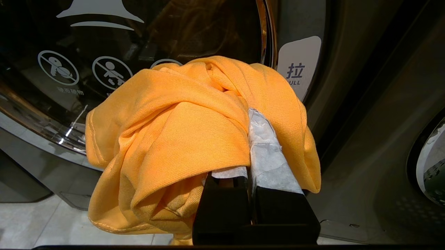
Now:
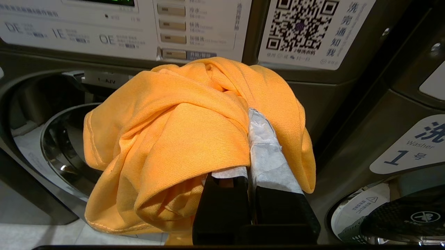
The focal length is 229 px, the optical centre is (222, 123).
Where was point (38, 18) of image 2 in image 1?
out of view
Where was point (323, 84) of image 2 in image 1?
out of view
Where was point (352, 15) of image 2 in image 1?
out of view
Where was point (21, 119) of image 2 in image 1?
out of view
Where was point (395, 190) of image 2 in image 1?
out of view
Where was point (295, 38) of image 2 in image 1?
out of view
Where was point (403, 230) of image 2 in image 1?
out of view
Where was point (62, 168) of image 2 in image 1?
out of view
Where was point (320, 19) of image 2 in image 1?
out of view
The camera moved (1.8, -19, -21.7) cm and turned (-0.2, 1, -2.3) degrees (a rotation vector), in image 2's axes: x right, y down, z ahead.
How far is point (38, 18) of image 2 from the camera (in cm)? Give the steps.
In image 1: out of view, so can't triangulate
Estimated depth ≈ 24.1 cm
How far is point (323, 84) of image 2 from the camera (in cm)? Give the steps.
In image 1: out of view, so can't triangulate
Estimated depth ≈ 29.8 cm
